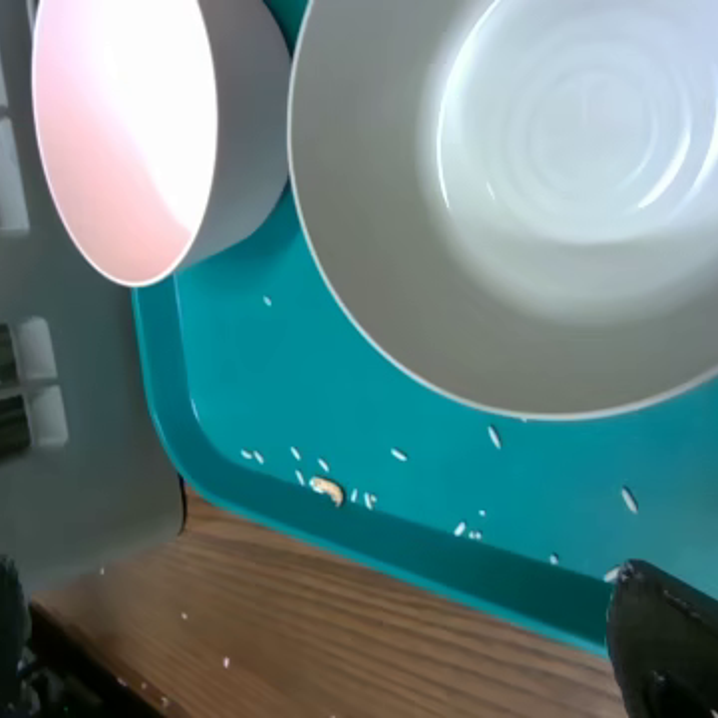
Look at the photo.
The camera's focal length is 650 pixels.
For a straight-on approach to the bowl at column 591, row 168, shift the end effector 6.9 cm right and 4.7 cm up.
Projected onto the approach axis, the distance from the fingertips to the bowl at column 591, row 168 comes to 9.5 cm.
